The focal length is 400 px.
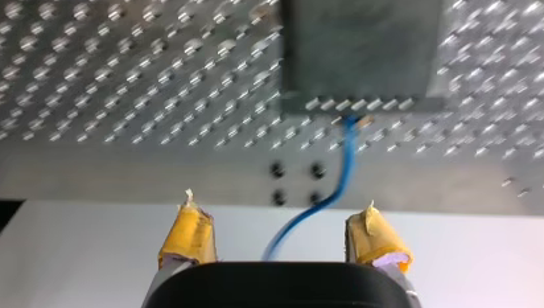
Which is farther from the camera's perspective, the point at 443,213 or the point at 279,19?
the point at 443,213

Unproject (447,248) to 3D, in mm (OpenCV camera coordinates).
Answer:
(257, 137, 577)

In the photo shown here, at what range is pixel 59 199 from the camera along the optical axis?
0.330 meters

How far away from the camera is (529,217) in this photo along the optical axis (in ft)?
1.027

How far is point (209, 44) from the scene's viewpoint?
0.783 feet

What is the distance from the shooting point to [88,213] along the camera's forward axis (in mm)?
840

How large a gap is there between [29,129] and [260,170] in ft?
0.547

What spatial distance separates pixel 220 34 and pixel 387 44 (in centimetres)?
9.7

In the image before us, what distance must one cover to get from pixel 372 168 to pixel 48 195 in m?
0.261

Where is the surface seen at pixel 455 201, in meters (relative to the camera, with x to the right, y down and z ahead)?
(0.143, 0.037, 0.308)

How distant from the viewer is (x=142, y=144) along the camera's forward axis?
11.40 inches

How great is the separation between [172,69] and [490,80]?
0.640ft

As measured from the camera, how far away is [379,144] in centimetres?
27.8

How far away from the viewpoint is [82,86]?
0.858 feet

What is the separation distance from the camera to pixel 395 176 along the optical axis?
295 millimetres

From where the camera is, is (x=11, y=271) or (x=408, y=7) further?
(x=11, y=271)

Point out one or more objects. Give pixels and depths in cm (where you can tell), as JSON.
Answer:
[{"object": "dark grey block", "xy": [360, 47], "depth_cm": 23.5}, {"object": "perforated desk", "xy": [126, 73], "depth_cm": 25.4}, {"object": "blue cable", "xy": [346, 159]}]

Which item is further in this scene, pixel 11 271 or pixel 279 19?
pixel 11 271
